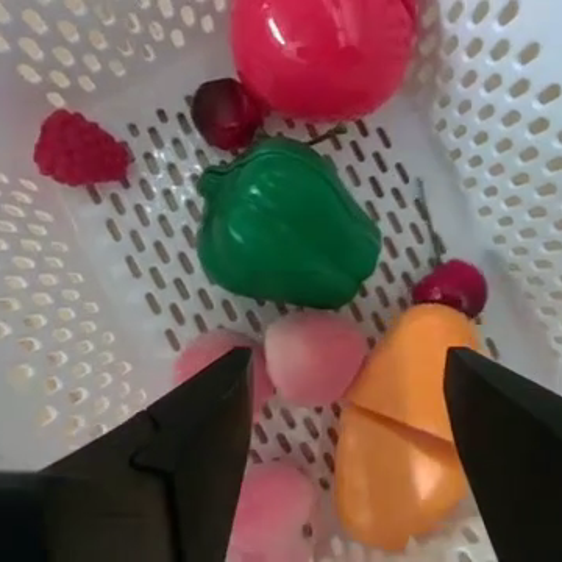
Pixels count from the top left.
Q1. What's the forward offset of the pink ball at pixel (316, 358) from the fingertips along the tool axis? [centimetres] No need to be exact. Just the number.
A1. 4

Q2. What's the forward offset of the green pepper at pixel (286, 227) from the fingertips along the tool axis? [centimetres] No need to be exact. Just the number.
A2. 4

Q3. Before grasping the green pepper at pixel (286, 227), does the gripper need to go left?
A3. yes

